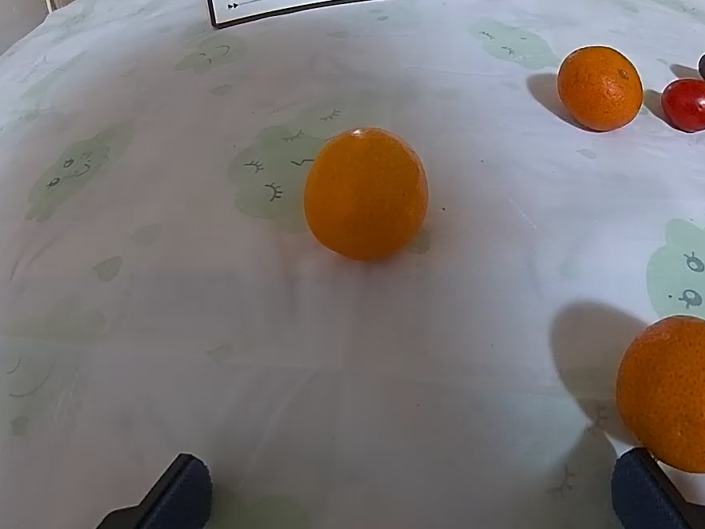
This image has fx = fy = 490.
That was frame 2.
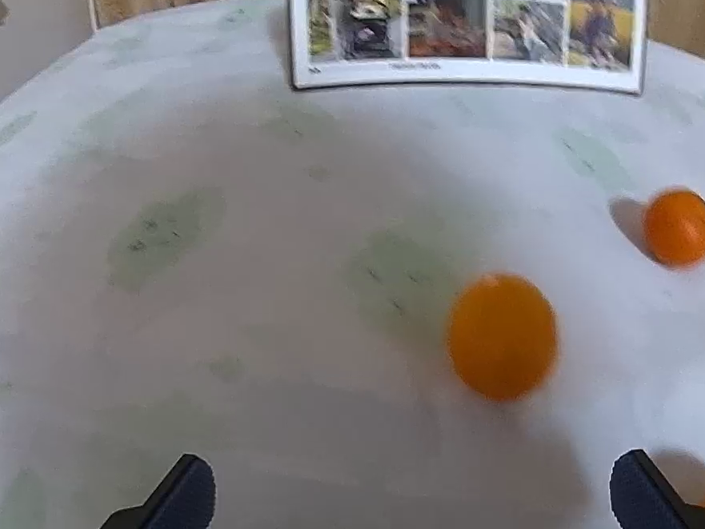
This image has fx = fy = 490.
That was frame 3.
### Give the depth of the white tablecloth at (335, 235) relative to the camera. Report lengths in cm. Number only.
21.9

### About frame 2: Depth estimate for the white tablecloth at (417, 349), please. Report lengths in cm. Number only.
13.4

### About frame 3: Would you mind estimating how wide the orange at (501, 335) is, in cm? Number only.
3.7

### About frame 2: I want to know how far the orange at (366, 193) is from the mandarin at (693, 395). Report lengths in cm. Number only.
9.7

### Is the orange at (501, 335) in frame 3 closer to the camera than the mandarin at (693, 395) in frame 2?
no

